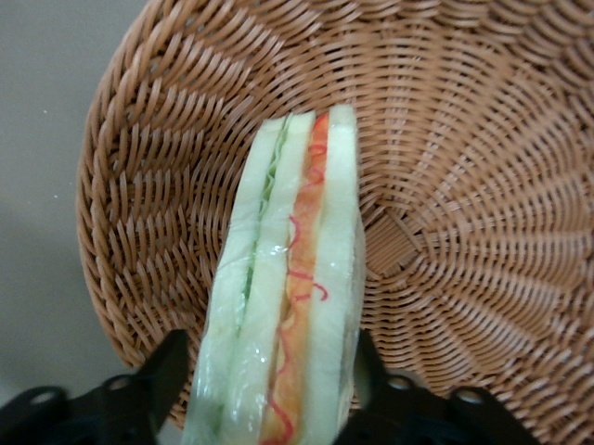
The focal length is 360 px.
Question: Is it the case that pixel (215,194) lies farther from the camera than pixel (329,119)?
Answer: yes

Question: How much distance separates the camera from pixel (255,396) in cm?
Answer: The depth is 11.1 centimetres.

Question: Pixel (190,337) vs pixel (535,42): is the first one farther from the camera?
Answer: yes

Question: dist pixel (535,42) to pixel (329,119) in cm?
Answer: ~9.7 centimetres

